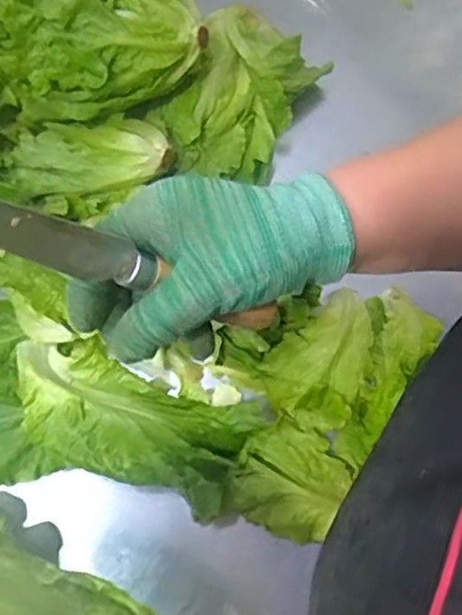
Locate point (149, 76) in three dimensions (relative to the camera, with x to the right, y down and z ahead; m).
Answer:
(-0.062, -0.176, 0.486)

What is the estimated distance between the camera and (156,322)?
0.280 meters

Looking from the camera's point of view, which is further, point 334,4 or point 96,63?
point 334,4

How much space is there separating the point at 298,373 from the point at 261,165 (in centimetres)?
17.2

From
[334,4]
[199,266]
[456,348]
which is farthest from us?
[334,4]

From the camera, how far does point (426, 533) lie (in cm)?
26.2

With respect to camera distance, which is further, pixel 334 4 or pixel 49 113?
pixel 334 4

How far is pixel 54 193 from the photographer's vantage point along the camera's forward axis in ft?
1.660

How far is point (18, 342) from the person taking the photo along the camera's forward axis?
49.6 centimetres

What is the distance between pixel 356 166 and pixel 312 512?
0.255 metres

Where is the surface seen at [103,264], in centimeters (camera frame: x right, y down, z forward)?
(-5.4, -1.9, 27.9)

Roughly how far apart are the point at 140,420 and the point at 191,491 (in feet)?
0.187

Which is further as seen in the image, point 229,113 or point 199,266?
point 229,113

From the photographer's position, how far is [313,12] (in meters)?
0.675

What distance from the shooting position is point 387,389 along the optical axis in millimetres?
477

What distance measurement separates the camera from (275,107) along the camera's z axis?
0.544 metres

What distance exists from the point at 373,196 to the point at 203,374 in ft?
0.803

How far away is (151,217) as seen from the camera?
28.4 cm

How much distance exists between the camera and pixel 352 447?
483mm

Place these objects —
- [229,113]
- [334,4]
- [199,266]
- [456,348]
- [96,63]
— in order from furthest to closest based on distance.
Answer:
[334,4]
[229,113]
[96,63]
[456,348]
[199,266]

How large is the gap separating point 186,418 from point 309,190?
0.736 ft

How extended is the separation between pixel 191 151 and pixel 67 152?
0.096 metres

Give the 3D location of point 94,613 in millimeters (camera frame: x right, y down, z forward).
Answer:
(-48, 107, 246)
